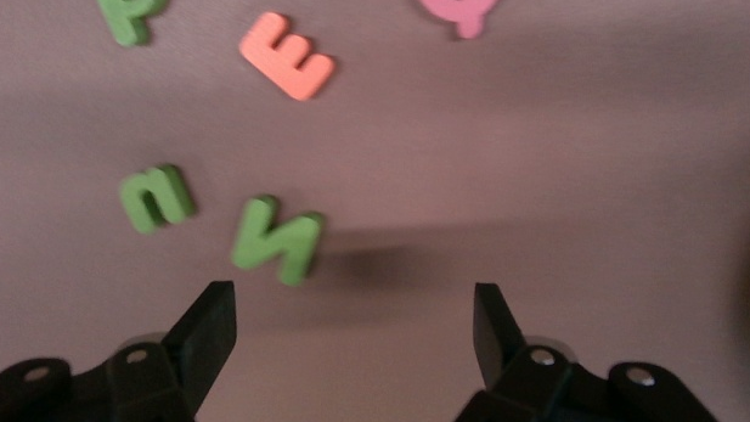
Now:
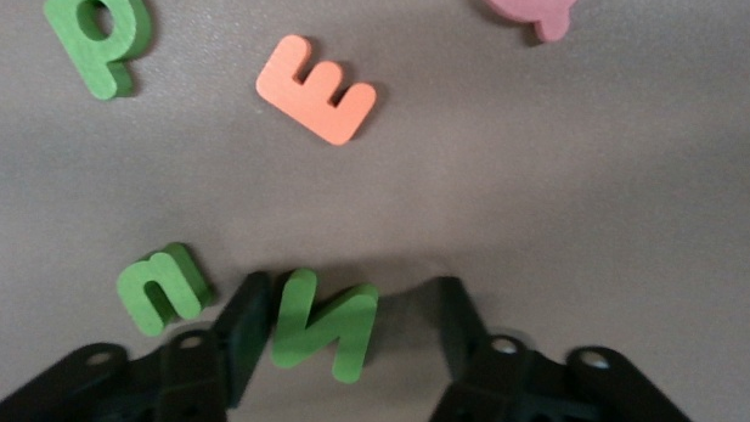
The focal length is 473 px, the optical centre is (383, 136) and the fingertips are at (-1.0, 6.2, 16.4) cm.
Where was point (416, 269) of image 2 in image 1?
[353, 204]
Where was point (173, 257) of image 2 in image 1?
[165, 174]
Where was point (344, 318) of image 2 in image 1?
[292, 235]
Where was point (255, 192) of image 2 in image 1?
[233, 130]
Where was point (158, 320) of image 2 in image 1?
[150, 222]
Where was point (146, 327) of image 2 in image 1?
[140, 226]
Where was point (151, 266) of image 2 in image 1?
[147, 180]
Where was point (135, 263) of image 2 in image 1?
[135, 176]
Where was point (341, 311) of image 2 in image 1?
[290, 229]
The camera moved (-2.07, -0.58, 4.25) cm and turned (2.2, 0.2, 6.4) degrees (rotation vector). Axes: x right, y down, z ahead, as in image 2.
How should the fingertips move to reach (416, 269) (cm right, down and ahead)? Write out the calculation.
In image 1: (353, 204)
Lens distortion: small
Corrected for the turn = (353, 204) rotated by (-2.2, -0.2, -6.4) degrees = (360, 226)
Disparity in x = 360 - 416 = -56 px
Pixels from centre = 360 - 383 = -23 px
Depth = (focal length × move right - pixels from centre × move ahead) / disparity = (473 × (-2.07) - (-23) × 4.25) / (-56) = (-979.11 - (-97.75)) / (-56) = -881.36 / (-56) = 15.7 cm
Right of the camera = (x - centre x) × depth / focal length = (416 - 383) × 15.7 / 473 = 1.1 cm
Down from the camera = (y - centre y) × depth / focal length = (269 - 136) × 15.7 / 473 = 4.4 cm
Offset = (right, down, depth) - fingertips = (1.1, 4.4, 15.7) - (-1.0, 6.2, 16.4) = (2.1, -1.8, -0.7) cm
Is that point where the fingertips would close? no
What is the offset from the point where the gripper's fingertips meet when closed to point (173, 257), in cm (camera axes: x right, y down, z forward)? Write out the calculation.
In image 1: (165, 174)
Lens distortion: small
Corrected for the turn = (165, 174) rotated by (-2.2, -0.2, -6.4) degrees = (169, 217)
Disparity in y = 217 - 257 = -40 px
Pixels from centre = 217 - 136 = 81 px
Depth = (focal length × move down - pixels from centre × move ahead) / disparity = (473 × (-0.58) - 81 × 4.25) / (-40) = (-274.34 - 344.25) / (-40) = -618.59 / (-40) = 15.5 cm
Right of the camera = (x - centre x) × depth / focal length = (173 - 383) × 15.5 / 473 = -6.9 cm
Down from the camera = (y - centre y) × depth / focal length = (257 - 136) × 15.5 / 473 = 4.0 cm
Offset = (right, down, depth) - fingertips = (-6.9, 4.0, 15.5) - (-1.0, 6.2, 16.4) = (-5.9, -2.2, -0.9) cm
Is that point where the fingertips would close? no
